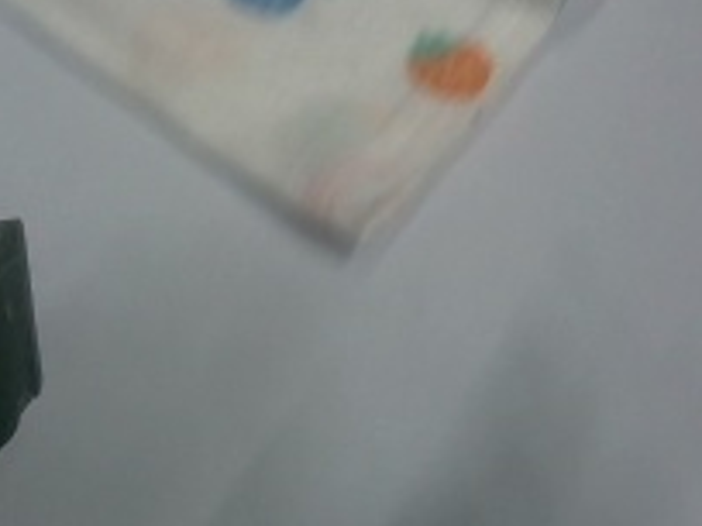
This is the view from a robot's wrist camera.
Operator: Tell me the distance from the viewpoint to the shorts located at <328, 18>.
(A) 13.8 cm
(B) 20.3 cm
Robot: B
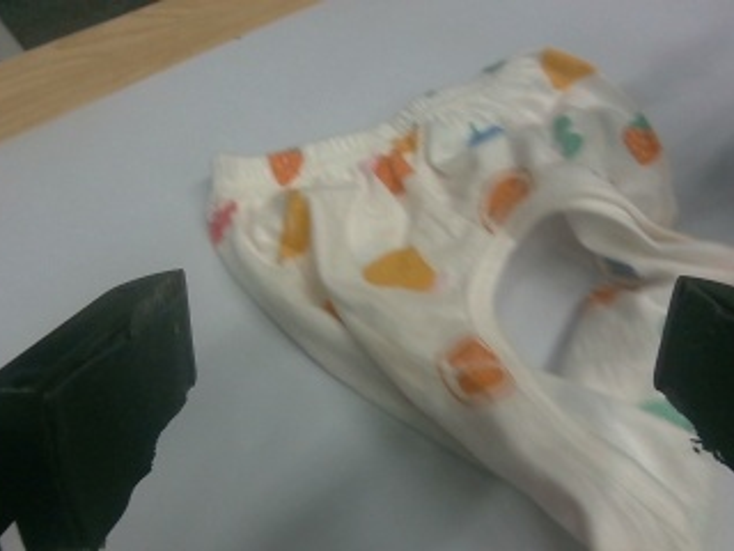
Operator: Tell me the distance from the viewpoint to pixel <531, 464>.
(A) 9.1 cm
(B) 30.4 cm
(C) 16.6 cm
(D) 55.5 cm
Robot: C
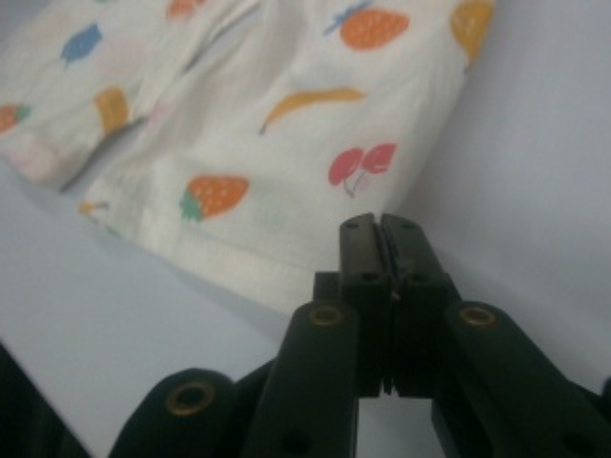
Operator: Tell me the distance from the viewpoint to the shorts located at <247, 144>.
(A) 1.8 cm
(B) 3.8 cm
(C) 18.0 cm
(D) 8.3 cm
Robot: C
